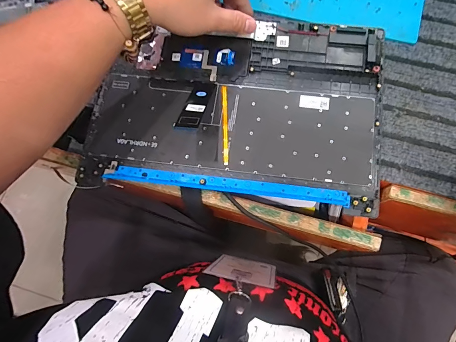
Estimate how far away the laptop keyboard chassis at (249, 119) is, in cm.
36.4
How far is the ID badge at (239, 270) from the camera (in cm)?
43.6
